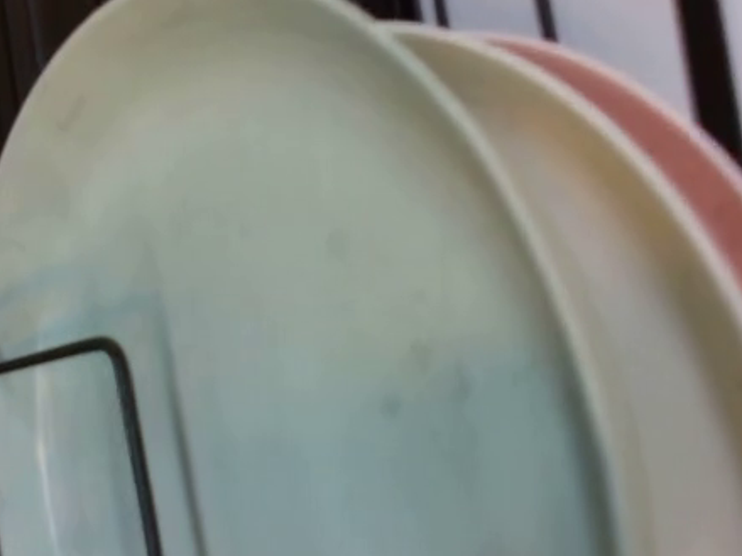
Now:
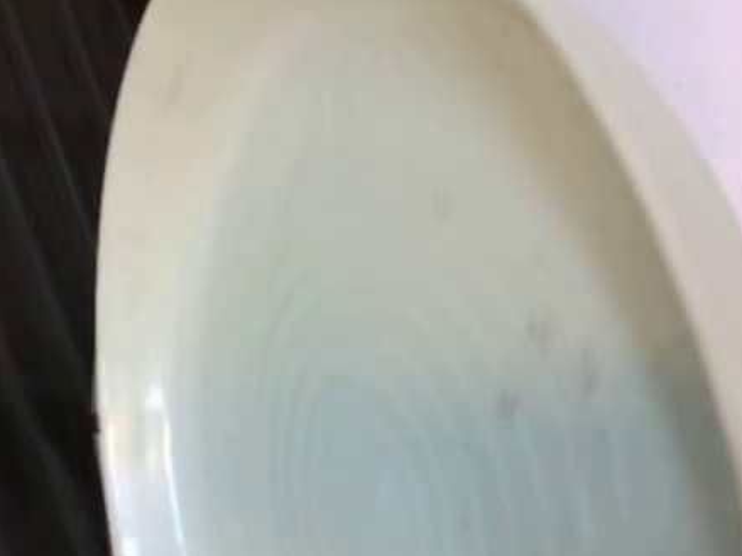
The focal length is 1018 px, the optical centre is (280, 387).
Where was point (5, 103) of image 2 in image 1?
out of view
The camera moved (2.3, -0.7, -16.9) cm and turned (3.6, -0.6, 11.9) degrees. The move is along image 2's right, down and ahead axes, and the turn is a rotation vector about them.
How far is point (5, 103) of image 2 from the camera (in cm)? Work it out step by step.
Same point in image 1: out of view, so can't triangulate
Depth by eye ≈ 45.8 cm
